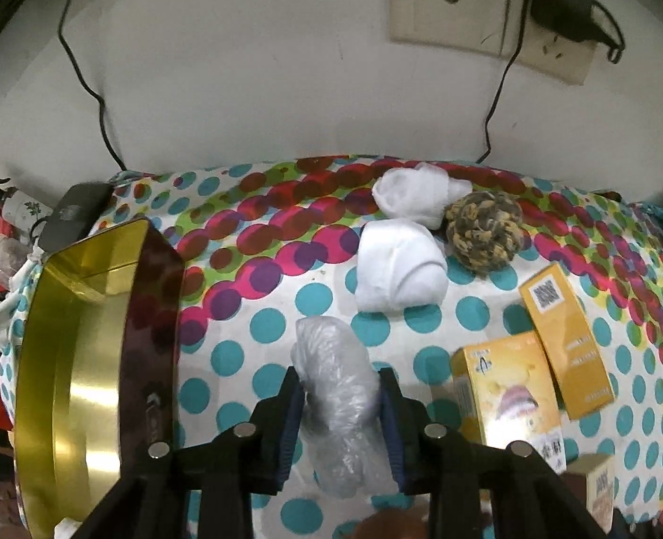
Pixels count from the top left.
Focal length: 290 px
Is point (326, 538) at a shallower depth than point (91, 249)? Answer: Yes.
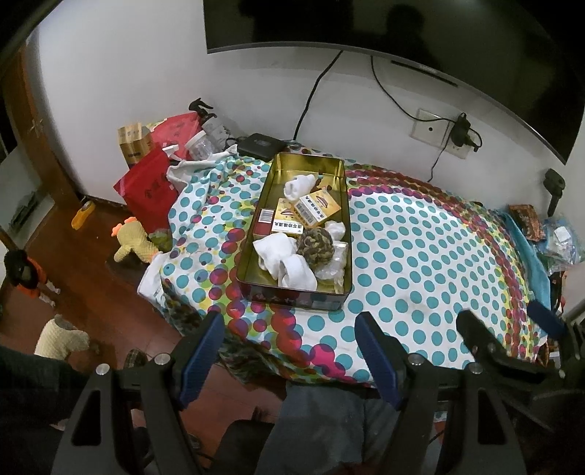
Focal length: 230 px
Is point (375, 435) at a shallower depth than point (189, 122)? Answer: Yes.
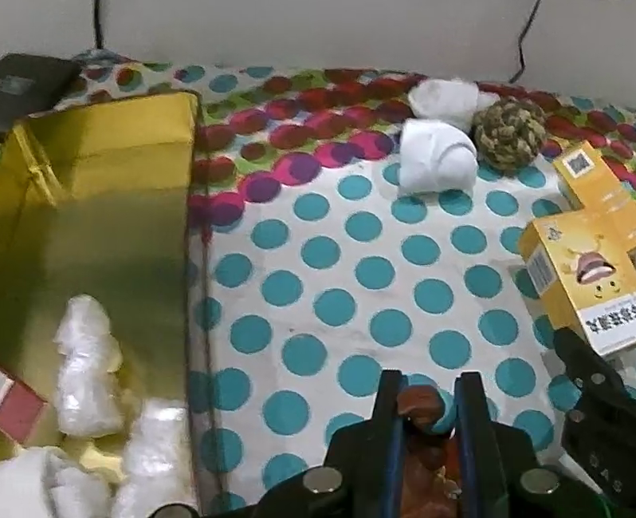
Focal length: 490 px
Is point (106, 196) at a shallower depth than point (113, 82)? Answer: Yes.
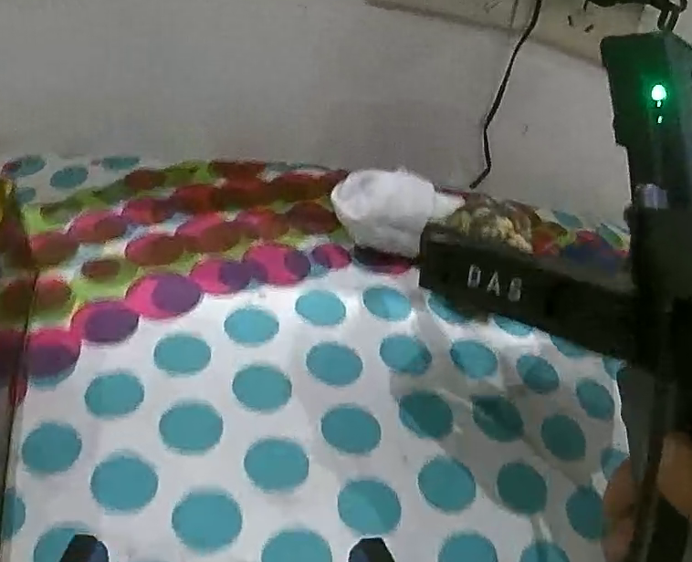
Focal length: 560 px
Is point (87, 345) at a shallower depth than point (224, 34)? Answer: Yes.
